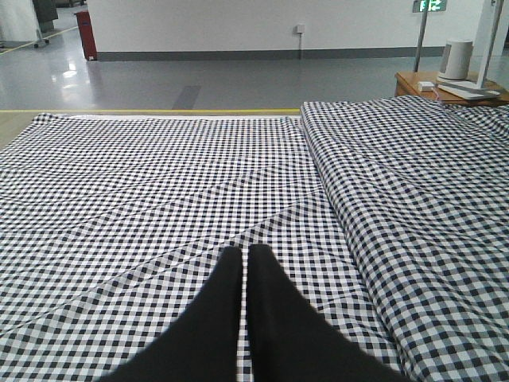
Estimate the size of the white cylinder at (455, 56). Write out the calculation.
Physical size: about 18.2 cm
Edge pixels: (452, 79), (459, 39)
Size in pixels = sqrt((459 - 452)^2 + (79 - 39)^2) = 41 px
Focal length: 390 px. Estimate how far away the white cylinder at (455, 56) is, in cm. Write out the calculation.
Depth = focal length * physical size / size in pixels = 390 * 18.2 / 41 = 173.1 cm
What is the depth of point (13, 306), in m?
0.702
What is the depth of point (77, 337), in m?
0.641
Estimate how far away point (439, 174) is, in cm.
91.1
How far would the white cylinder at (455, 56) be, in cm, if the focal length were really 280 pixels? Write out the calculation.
Depth = focal length * physical size / size in pixels = 280 * 18.2 / 41 = 124.3 cm
